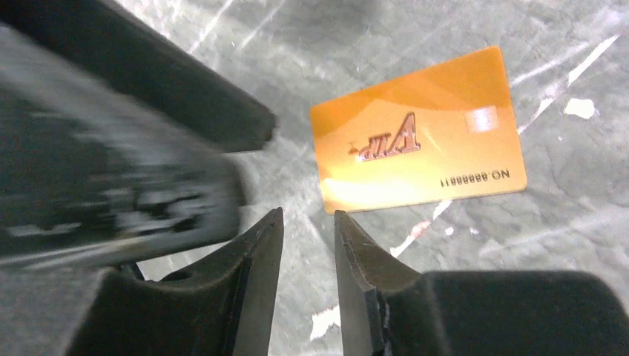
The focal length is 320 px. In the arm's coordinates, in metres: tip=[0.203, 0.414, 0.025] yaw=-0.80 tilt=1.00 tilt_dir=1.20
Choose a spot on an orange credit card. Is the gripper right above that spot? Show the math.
Orange credit card: pixel (415, 136)
Going straight down, the gripper lands at: (322, 214)
Error right in the image: about 0.045 m
Error up in the image: about 0.035 m
Image right, in the arm's axes = (cos(yaw), sin(yaw)) = (cos(-0.80), sin(-0.80)) = (0.697, -0.717)
Image up, in the arm's axes = (-sin(yaw), cos(yaw)) = (0.717, 0.697)
Move = error right * image right + error up * image up = 0.045 * (0.697, -0.717) + 0.035 * (0.717, 0.697) = (0.056, -0.008) m
Goal = tip + move = (0.203, 0.414) + (0.056, -0.008) = (0.259, 0.406) m
Distance to move = sqrt(0.056^2 + (-0.008)^2) = 0.057 m
Lined up (within 0.02 m)? 0.057 >= 0.02, so no
